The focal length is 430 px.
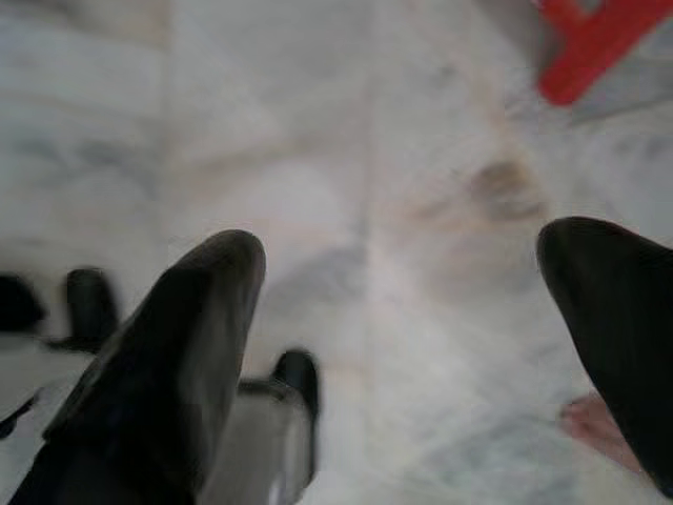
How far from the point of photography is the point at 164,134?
645 millimetres

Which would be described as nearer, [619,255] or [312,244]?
[619,255]

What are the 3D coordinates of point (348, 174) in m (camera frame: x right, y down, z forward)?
(0.014, -0.112, 0.655)

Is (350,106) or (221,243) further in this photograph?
(350,106)

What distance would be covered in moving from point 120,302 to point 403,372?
0.433 meters

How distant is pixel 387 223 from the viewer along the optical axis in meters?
0.657

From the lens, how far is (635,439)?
70 mm

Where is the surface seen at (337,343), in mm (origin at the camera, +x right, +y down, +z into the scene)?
(-4, 145, 640)

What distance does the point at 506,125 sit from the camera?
2.242ft

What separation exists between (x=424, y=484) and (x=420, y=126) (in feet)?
1.793

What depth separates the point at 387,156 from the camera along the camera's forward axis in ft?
2.168

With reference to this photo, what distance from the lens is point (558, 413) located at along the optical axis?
2.162 ft

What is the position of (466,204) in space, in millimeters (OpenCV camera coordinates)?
(199, -67, 669)

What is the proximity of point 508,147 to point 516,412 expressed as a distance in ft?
1.360

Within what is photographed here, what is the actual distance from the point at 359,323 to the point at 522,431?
302 millimetres

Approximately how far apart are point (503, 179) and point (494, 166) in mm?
24

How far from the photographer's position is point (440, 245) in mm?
662

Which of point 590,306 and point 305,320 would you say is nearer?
point 590,306

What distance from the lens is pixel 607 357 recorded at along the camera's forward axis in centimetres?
7.7

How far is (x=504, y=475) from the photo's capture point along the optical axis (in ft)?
2.131

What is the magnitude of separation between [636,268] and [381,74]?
2.165ft
